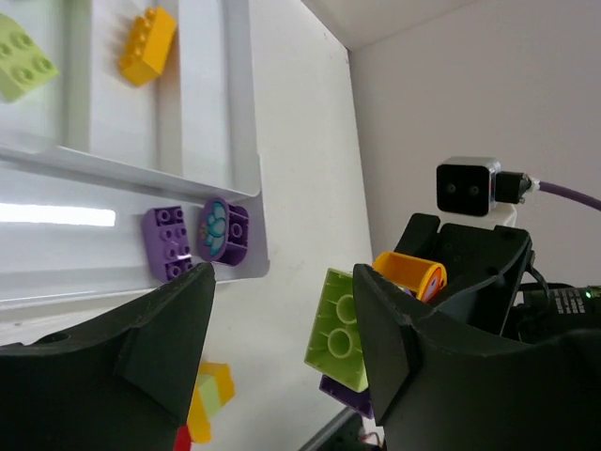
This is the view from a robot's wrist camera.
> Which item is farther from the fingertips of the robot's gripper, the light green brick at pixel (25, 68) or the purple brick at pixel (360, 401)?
light green brick
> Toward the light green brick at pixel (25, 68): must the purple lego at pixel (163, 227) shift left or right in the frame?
left
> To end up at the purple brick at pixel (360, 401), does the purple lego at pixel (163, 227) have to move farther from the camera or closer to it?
closer
